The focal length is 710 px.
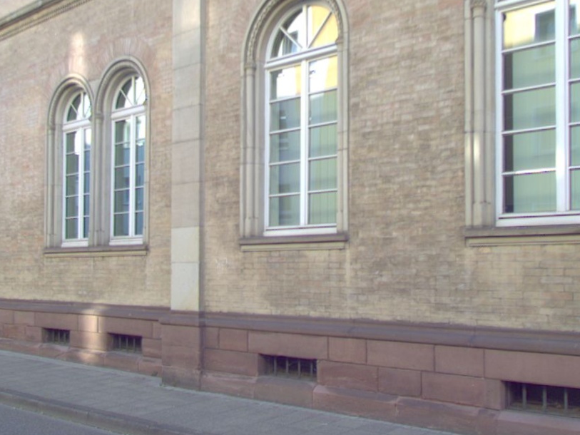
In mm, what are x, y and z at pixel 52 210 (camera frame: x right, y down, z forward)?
(-4011, -107, 11777)

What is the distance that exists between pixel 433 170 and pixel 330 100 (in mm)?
2098

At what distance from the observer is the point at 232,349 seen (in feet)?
27.2

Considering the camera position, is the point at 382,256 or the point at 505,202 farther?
the point at 382,256

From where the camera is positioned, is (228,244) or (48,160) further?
(48,160)

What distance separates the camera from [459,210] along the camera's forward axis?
21.9 feet

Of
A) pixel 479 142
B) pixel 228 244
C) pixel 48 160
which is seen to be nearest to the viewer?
pixel 479 142

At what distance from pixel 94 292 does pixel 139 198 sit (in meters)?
1.58

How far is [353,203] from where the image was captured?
7.41 metres

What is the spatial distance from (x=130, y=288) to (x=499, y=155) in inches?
226

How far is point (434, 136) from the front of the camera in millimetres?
6878

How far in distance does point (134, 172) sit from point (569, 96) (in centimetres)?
643

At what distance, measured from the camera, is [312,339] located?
299 inches

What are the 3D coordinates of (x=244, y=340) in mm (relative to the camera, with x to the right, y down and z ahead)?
(-532, 1389, 8174)

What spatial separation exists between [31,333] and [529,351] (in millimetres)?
8589

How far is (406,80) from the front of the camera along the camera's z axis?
23.3ft

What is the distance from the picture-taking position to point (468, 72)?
6.71 meters

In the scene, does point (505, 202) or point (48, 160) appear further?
point (48, 160)

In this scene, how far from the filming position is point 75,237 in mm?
12130

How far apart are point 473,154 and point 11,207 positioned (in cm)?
900

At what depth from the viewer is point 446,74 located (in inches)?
271

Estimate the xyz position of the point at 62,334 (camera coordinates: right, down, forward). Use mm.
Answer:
(-3862, 1932, 11743)

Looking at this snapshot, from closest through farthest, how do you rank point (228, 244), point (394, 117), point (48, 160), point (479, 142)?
point (479, 142), point (394, 117), point (228, 244), point (48, 160)
